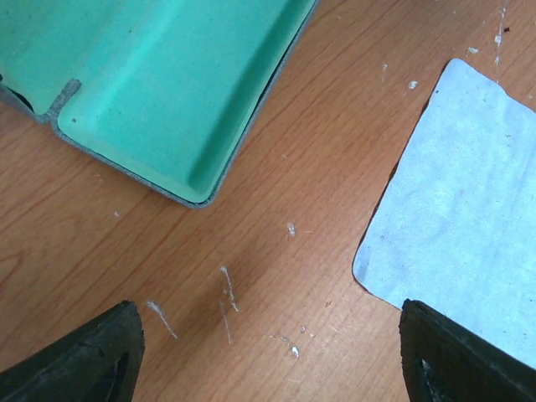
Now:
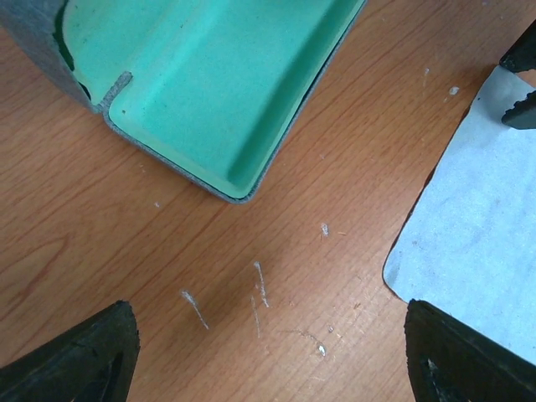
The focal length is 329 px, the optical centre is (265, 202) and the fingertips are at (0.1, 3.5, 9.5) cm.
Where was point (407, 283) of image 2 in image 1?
[377, 277]
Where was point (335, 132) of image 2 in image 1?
[296, 131]
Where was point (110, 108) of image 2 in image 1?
[58, 117]
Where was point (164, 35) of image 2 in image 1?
[112, 41]
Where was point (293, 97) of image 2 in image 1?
[250, 97]
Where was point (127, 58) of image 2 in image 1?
[73, 65]
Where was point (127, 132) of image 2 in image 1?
[78, 141]
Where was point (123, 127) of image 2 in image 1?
[74, 136]
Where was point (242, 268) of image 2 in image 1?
[209, 273]
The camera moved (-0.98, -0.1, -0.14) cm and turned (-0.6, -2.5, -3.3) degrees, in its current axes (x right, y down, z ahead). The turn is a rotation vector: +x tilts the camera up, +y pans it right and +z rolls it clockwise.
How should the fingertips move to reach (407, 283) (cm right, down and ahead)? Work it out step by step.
Same point in image 1: (377, 277)
Lens distortion: small
Without the rotation = (377, 277) rotated by (0.6, 2.5, 3.3) degrees = (388, 281)
Shift in x = 388 - 407 = -19 px
Pixels from centre = 388 - 265 = 123 px
Depth = (focal length * move right - pixels from centre * move ahead) / shift = (329 * (-0.98) - 123 * (-0.14)) / (-19) = (-322.42 - (-17.22)) / (-19) = -305.2 / (-19) = 16.1 cm
Right of the camera = (x - centre x) * depth / focal length = (407 - 265) * 16.1 / 329 = 6.9 cm
Down from the camera = (y - centre y) * depth / focal length = (283 - 202) * 16.1 / 329 = 4.0 cm
Offset = (right, down, depth) - fingertips = (6.9, 4.0, 16.1) - (0.1, 3.5, 9.5) = (6.8, 0.5, 6.6) cm
Between the fingers? no
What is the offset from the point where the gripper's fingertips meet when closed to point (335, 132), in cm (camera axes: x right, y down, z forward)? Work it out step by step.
Same point in image 1: (296, 131)
Lens distortion: small
Without the rotation = (296, 131) rotated by (0.6, 2.5, 3.3) degrees = (315, 129)
Shift in x = 315 - 335 = -20 px
Pixels from centre = 315 - 265 = 50 px
Depth = (focal length * move right - pixels from centre * move ahead) / shift = (329 * (-0.98) - 50 * (-0.14)) / (-20) = (-322.42 - (-7)) / (-20) = -315.42 / (-20) = 15.8 cm
Right of the camera = (x - centre x) * depth / focal length = (335 - 265) * 15.8 / 329 = 3.4 cm
Down from the camera = (y - centre y) * depth / focal length = (132 - 202) * 15.8 / 329 = -3.4 cm
Offset = (right, down, depth) - fingertips = (3.4, -3.4, 15.8) - (0.1, 3.5, 9.5) = (3.3, -6.9, 6.3) cm
Between the fingers? no
